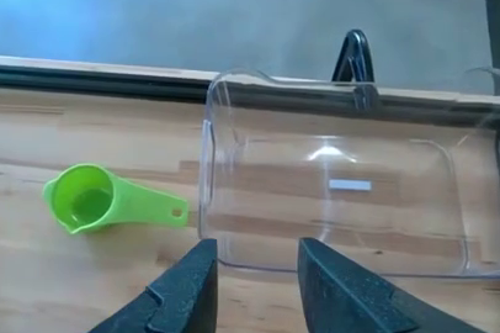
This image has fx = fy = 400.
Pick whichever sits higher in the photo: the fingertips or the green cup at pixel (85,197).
the green cup at pixel (85,197)
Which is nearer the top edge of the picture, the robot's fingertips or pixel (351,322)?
the robot's fingertips
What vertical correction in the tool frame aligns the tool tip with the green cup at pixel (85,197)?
down 3.9 inches
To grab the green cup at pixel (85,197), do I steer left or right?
left
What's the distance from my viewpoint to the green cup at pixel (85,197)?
16.1 inches
